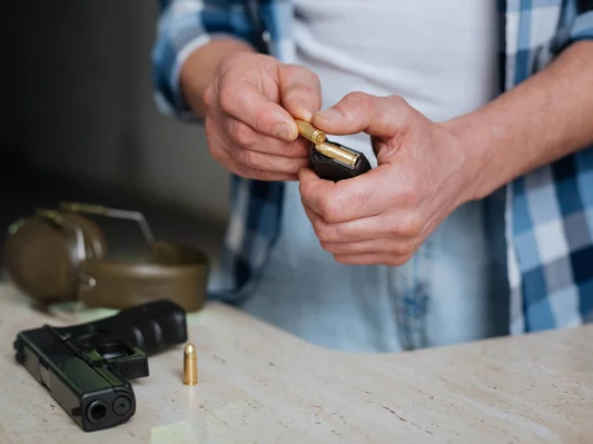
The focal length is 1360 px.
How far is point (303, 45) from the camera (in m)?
1.339
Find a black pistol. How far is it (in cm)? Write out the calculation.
Location: (100, 359)
Edges: (42, 384), (185, 324)
Span in the image = sqrt((185 - 42)**2 + (384 - 324)**2) = 155 px
Real span ~ 11.3 cm
Depth = focal length * real span / span in the image = 1360 * 11.3 / 155 = 99.1 cm
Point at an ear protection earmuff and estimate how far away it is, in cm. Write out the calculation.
Location: (89, 267)
Edges: (5, 245), (207, 283)
Span in the image = sqrt((207 - 5)**2 + (283 - 245)**2) = 206 px
Real span ~ 18.3 cm
Depth = focal length * real span / span in the image = 1360 * 18.3 / 206 = 120.8 cm
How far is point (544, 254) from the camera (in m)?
1.250
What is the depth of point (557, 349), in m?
1.072
